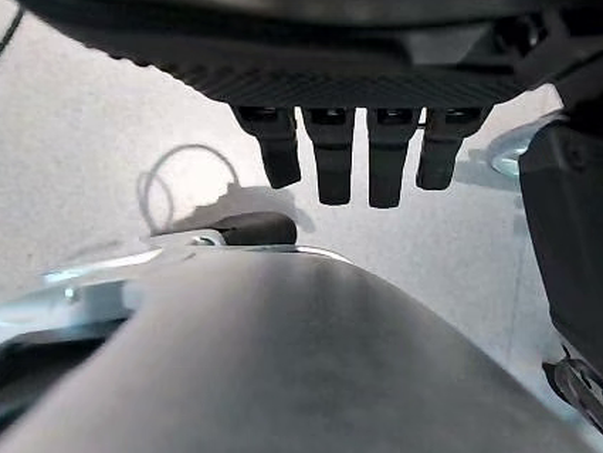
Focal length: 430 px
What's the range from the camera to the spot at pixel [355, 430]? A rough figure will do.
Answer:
3 inches
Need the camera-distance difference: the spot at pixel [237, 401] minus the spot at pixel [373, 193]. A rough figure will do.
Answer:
-3 inches
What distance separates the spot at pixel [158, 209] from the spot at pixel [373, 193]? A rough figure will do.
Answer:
20 inches
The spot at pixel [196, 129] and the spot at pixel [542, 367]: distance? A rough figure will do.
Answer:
26 inches
